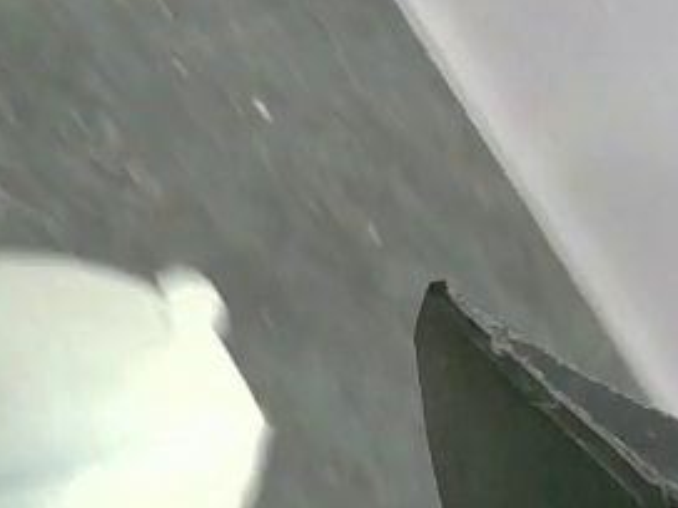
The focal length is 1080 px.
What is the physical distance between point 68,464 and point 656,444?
0.560ft

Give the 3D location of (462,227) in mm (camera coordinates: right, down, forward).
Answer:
(72, -17, 679)

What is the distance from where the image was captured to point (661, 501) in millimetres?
83

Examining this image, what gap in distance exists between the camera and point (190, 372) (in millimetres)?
271

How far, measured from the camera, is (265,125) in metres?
0.639

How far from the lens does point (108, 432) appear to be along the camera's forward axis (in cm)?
24.9

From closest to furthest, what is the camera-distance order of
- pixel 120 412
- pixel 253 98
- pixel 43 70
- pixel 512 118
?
pixel 120 412 < pixel 43 70 < pixel 253 98 < pixel 512 118

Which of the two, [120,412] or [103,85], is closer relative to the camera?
[120,412]

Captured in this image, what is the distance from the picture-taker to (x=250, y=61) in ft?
2.156

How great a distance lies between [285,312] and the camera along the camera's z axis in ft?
1.922

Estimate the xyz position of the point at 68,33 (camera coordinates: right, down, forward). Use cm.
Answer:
(-15.6, -12.6, 59.7)

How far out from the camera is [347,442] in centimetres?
56.9

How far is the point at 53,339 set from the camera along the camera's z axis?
0.248 m

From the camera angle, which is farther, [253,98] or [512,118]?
[512,118]

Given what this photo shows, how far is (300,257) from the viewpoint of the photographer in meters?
0.607

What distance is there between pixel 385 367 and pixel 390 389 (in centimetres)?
1.3

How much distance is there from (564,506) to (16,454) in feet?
0.538

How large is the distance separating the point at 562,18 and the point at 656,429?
0.619 metres

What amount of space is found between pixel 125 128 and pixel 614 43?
0.981 feet

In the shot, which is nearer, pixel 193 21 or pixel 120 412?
pixel 120 412

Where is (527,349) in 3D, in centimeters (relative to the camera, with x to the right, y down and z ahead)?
(2.0, 1.0, 12.4)

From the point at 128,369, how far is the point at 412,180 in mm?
435

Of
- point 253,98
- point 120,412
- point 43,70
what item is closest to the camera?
point 120,412
